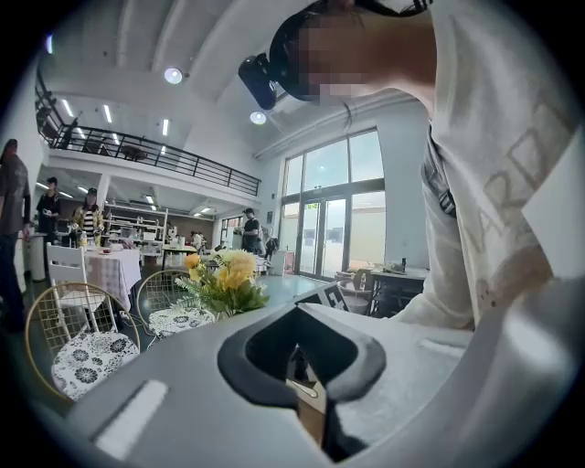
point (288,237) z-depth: 16ft
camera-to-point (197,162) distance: 12ft
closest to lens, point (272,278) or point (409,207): point (409,207)
